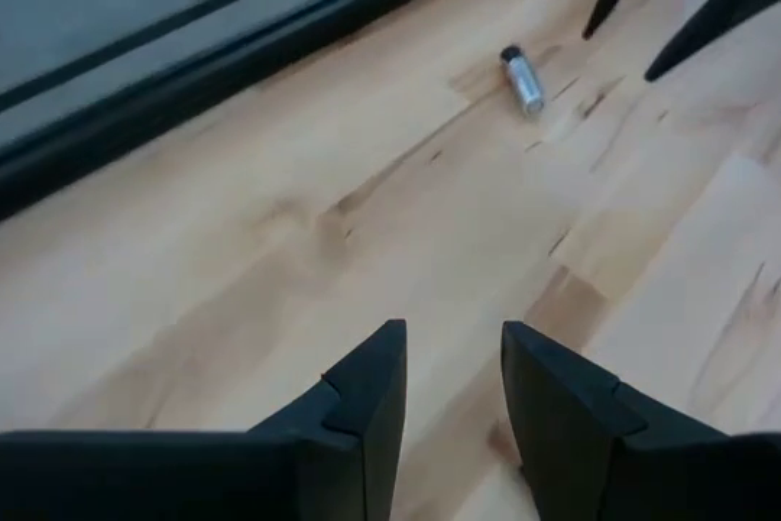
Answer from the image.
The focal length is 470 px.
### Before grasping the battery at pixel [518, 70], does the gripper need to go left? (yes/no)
No

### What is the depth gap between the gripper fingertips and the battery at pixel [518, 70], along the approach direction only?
8.1 in

